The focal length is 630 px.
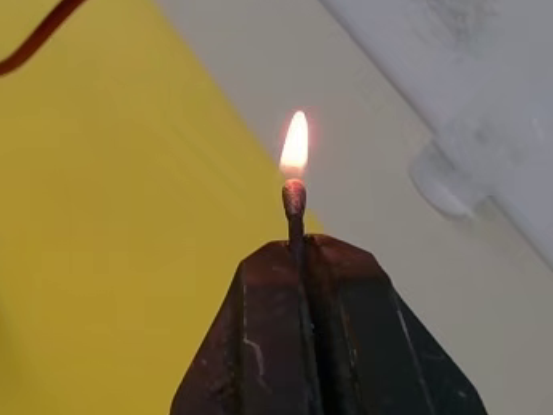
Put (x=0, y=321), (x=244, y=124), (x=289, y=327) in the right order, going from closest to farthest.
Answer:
(x=289, y=327), (x=0, y=321), (x=244, y=124)

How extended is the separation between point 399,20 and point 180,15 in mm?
254

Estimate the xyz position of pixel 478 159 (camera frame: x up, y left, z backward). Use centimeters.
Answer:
(4.1, -17.0, -53.5)

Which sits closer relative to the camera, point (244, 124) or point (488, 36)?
point (244, 124)

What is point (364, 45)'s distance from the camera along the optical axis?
0.67 m

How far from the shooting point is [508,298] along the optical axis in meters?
0.52

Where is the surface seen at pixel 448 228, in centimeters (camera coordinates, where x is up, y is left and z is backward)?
(-1.7, -14.3, -53.1)

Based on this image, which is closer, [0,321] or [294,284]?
[294,284]

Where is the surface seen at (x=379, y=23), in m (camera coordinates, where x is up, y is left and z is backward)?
(0.193, -0.107, -0.655)

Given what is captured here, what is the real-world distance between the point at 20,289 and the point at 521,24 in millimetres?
499

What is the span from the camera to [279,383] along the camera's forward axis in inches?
2.52

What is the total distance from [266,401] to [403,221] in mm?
442

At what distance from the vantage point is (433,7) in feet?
2.03

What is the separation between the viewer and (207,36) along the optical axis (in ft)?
1.62

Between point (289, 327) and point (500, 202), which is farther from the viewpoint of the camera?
point (500, 202)

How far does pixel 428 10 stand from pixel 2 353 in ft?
1.73

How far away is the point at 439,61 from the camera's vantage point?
623 mm

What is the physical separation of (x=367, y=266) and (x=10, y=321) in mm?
205

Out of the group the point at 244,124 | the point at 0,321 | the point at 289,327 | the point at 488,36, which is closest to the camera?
the point at 289,327

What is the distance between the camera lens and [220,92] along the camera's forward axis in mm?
452

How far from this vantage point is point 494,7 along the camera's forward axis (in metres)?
0.58

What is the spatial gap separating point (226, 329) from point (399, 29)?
614mm

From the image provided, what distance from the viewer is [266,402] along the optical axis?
0.203ft
